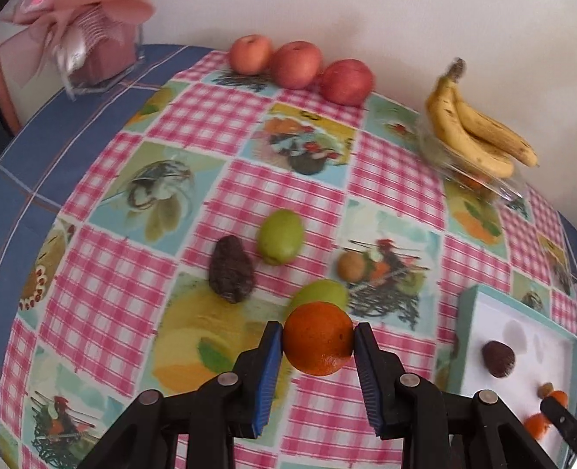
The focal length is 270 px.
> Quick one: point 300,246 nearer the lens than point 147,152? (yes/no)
yes
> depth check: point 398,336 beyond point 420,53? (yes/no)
no
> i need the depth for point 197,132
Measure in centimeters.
about 28 centimetres
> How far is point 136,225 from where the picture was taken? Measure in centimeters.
about 22 centimetres
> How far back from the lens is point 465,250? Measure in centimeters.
about 26 centimetres
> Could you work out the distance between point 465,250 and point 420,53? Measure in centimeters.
about 31 centimetres
